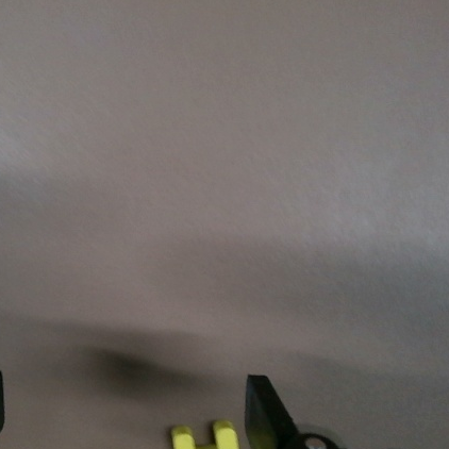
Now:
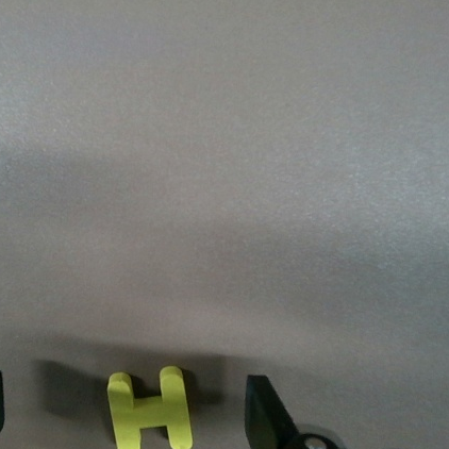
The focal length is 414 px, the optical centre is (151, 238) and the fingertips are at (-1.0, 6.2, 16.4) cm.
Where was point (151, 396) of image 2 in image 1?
[208, 445]
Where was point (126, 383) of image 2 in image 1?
[188, 435]
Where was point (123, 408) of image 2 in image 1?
out of view
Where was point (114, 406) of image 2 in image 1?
out of view
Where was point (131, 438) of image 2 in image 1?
out of view
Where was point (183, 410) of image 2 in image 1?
out of view
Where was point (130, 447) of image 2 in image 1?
out of view
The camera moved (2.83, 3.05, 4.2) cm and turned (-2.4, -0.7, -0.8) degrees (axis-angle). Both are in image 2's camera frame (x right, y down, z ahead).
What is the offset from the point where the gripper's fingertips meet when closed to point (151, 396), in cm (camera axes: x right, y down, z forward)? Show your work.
In image 1: (208, 445)
Lens distortion: small
With the camera's turn undone = (208, 445) rotated by (2.4, 0.7, 0.8) degrees = (209, 425)
Shift in x = 209 - 151 = 58 px
Pixels from centre = 209 - 151 = 58 px
Depth = (focal length * move right - pixels from centre * move ahead) / shift = (414 * 2.83 - 58 * 4.2) / 58 = (1171.62 - 243.6) / 58 = 928.02 / 58 = 16.0 cm
Right of the camera = (x - centre x) * depth / focal length = (151 - 151) * 16.0 / 414 = 0.0 cm
Down from the camera = (y - centre y) * depth / focal length = (396 - 238) * 16.0 / 414 = 6.1 cm
Offset = (right, down, depth) - fingertips = (0.0, 6.1, 16.0) - (-1.0, 6.2, 16.4) = (1.0, -0.1, -0.4) cm
Is that point where the fingertips would close? yes
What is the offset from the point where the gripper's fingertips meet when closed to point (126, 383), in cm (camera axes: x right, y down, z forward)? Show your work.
In image 1: (188, 435)
Lens distortion: small
With the camera's turn undone = (188, 435) rotated by (2.4, 0.7, 0.8) degrees = (190, 415)
Shift in x = 190 - 126 = 64 px
Pixels from centre = 190 - 151 = 39 px
Depth = (focal length * move right - pixels from centre * move ahead) / shift = (414 * 2.83 - 39 * 4.2) / 64 = (1171.62 - 163.8) / 64 = 1007.82 / 64 = 15.7 cm
Right of the camera = (x - centre x) * depth / focal length = (126 - 151) * 15.7 / 414 = -0.9 cm
Down from the camera = (y - centre y) * depth / focal length = (383 - 238) * 15.7 / 414 = 5.5 cm
Offset = (right, down, depth) - fingertips = (-0.9, 5.5, 15.7) - (-1.0, 6.2, 16.4) = (0.1, -0.7, -0.7) cm
Is that point where the fingertips would close? yes
